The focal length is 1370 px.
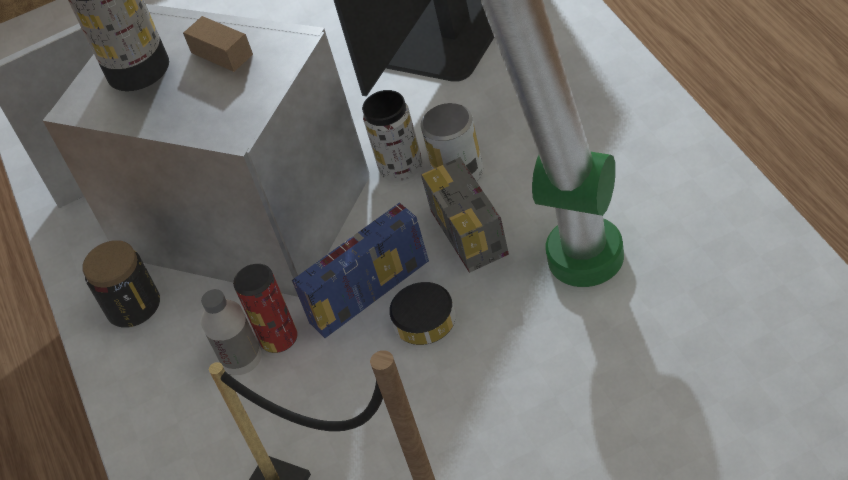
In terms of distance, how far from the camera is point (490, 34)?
2.18 meters

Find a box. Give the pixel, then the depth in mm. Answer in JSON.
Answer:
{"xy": [218, 43], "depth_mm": 1793}

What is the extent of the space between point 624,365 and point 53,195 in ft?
3.02

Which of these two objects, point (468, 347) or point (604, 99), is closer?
point (468, 347)

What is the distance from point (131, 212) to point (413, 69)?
20.39 inches

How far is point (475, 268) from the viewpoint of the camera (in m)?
1.88

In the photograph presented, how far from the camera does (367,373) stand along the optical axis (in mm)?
1804

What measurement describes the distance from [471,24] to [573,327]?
0.63 m

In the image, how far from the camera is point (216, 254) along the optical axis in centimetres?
190.9

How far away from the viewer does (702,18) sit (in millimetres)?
3268

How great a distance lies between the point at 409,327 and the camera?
1796 millimetres

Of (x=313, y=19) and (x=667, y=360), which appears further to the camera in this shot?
(x=313, y=19)

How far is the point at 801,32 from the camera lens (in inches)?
124.99

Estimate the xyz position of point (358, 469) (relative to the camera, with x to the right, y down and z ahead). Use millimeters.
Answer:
(-82, 286, 1710)

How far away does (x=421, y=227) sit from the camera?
6.410ft

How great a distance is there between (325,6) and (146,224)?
1.938ft

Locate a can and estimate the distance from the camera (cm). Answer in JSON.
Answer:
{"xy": [422, 313], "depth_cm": 180.7}

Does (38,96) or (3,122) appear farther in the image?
(3,122)

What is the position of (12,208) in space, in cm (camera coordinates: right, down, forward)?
(-98.4, -7.5, 328.2)
